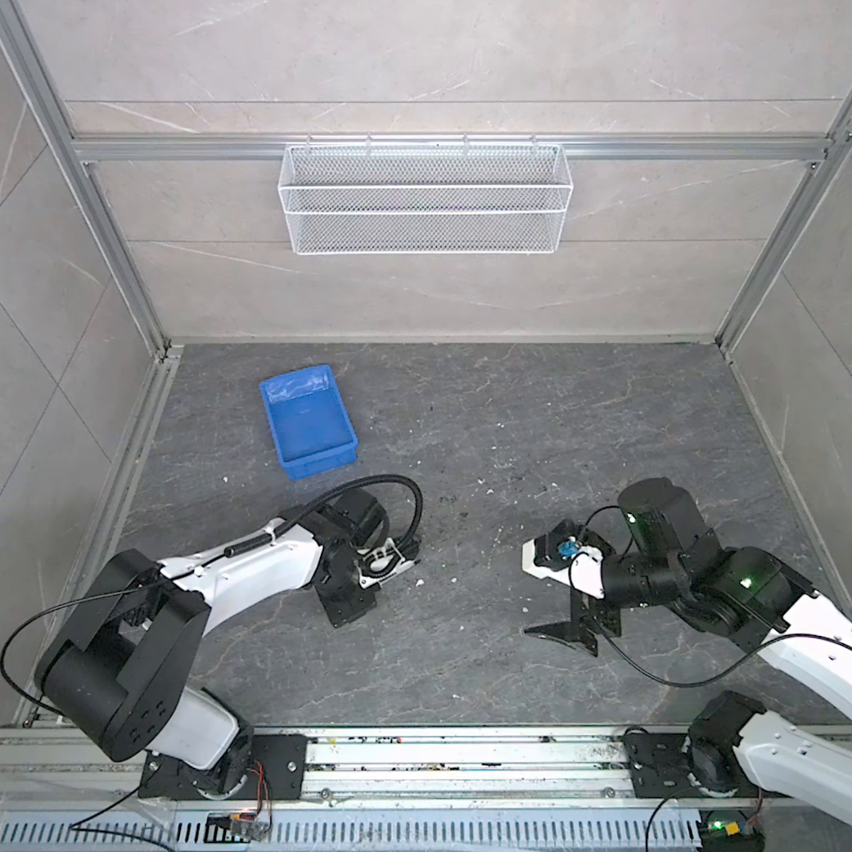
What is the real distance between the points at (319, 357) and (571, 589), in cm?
73.0
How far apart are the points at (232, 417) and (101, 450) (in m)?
0.233
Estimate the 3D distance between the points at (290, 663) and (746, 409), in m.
0.971
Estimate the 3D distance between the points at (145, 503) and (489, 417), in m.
0.617
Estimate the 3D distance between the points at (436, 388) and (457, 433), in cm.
11.6
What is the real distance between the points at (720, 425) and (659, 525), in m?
0.653
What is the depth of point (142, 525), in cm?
97.1
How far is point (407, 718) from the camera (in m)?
0.792
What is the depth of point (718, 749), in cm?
65.3
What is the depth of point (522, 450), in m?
1.064
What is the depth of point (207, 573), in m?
0.504
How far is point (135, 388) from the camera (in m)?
1.211
